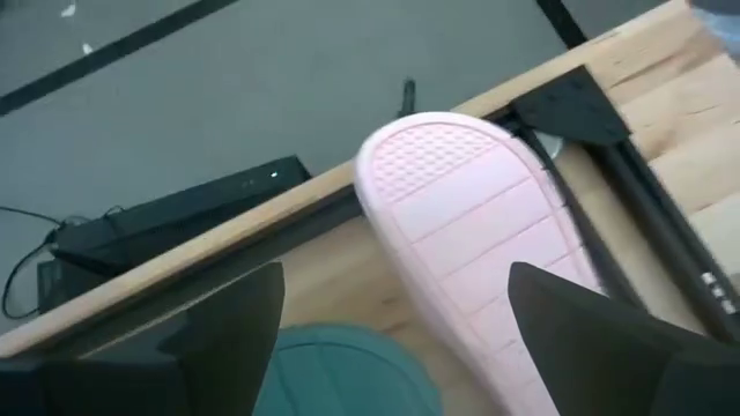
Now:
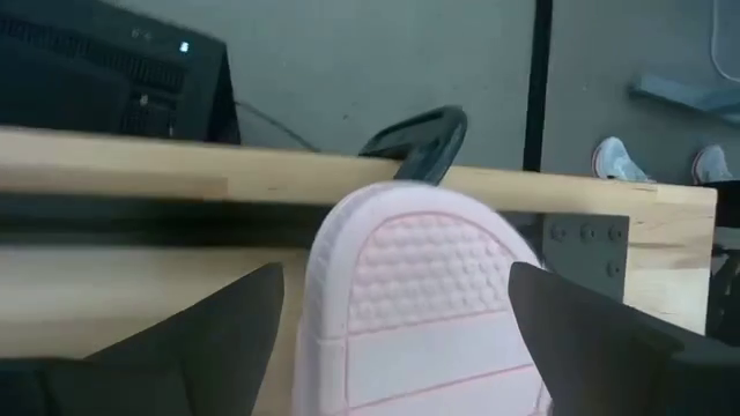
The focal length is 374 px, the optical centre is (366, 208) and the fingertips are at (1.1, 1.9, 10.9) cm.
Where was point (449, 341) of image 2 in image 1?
[456, 186]
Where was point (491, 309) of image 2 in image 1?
[467, 159]
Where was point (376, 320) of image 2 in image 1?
[399, 193]
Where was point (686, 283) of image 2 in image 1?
[707, 77]
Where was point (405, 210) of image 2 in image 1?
[390, 136]
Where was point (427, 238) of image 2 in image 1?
[404, 143]
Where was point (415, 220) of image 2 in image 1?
[394, 138]
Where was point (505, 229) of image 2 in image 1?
[453, 116]
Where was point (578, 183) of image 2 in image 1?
[537, 69]
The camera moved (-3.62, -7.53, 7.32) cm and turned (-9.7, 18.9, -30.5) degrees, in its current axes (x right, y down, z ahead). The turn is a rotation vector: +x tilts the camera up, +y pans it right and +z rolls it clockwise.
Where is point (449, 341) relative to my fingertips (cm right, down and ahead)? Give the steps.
In image 1: (456, 186)
Lens distortion: small
Corrected for the turn = (456, 186) rotated by (9.7, -18.9, 30.5) degrees = (352, 142)
Shift in y = 142 − 341 = -199 px
Pixels from centre = 142 − 208 = -66 px
Depth = (focal length × move down − pixels from centre × move ahead) / shift = (374 × (-7.53) − (-66) × 7.32) / (-199) = (-2816.22 − (-483.12)) / (-199) = -2333.1 / (-199) = 11.7 cm
Right of the camera = (x − centre x) × depth / focal length = (449 − 366) × 11.7 / 374 = 2.6 cm
Down from the camera = (y − centre y) × depth / focal length = (341 − 208) × 11.7 / 374 = 4.2 cm
Offset = (right, down, depth) − fingertips = (2.6, 4.2, 11.7) − (1.1, 1.9, 10.9) = (1.5, 2.3, 0.8) cm
Between the fingers? no
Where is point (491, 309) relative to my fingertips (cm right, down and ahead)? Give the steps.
In image 1: (467, 159)
Lens distortion: small
Corrected for the turn = (467, 159) rotated by (9.7, -18.9, 30.5) degrees = (375, 125)
Shift in y = 125 − 309 = -184 px
Pixels from centre = 125 − 208 = -83 px
Depth = (focal length × move down − pixels from centre × move ahead) / shift = (374 × (-7.53) − (-83) × 7.32) / (-184) = (-2816.22 − (-607.56)) / (-184) = -2208.66 / (-184) = 12.0 cm
Right of the camera = (x − centre x) × depth / focal length = (491 − 366) × 12.0 / 374 = 4.0 cm
Down from the camera = (y − centre y) × depth / focal length = (309 − 208) × 12.0 / 374 = 3.2 cm
Offset = (right, down, depth) − fingertips = (4.0, 3.2, 12.0) − (1.1, 1.9, 10.9) = (2.9, 1.3, 1.1) cm
Between the fingers? maybe
